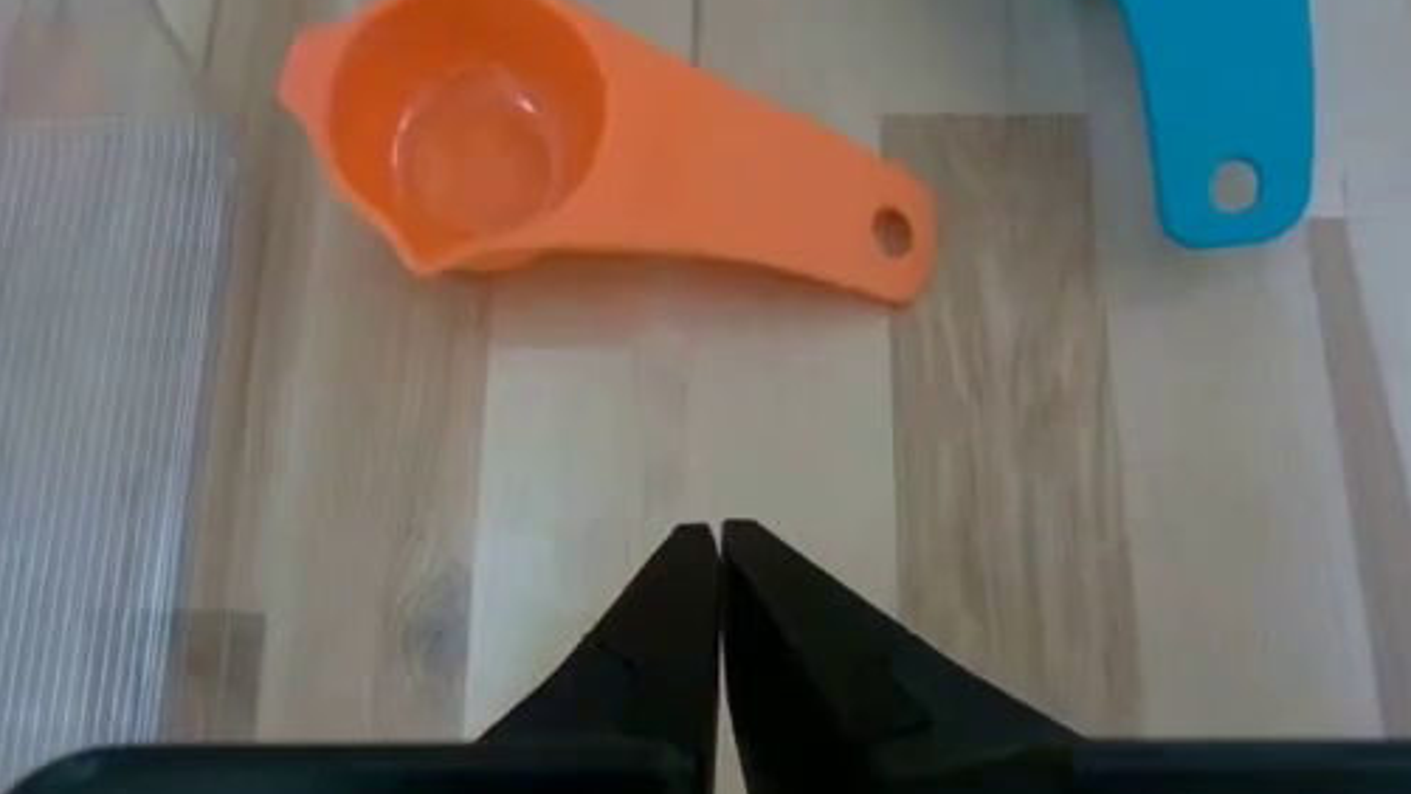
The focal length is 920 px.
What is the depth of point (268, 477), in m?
0.196
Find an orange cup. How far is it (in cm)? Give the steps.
Location: (525, 139)
Endpoints: (295, 114), (860, 148)
Apparent size = √((860 - 295)² + (148 - 114)²) = 566 px
Physical size ≈ 11.4 cm
Distance from the camera = focal length · physical size / apparent size = 920 · 11.4 / 566 = 18.5 cm
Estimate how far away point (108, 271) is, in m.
0.210
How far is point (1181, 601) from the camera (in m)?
0.176
